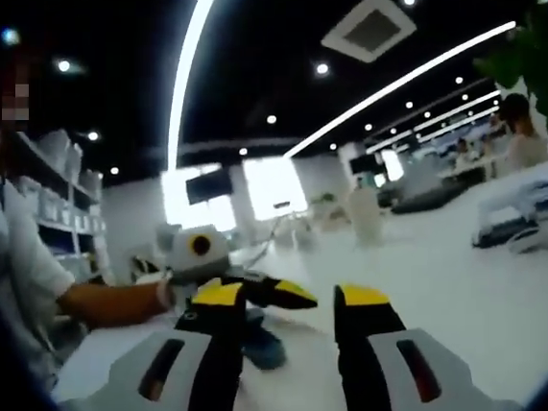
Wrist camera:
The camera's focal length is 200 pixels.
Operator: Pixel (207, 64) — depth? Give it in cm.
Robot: approx. 210 centimetres
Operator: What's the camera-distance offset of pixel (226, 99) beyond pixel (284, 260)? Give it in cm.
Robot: approx. 244 centimetres
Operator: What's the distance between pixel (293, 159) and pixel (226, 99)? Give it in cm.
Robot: approx. 297 centimetres
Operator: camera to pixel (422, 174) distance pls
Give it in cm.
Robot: approx. 112 centimetres
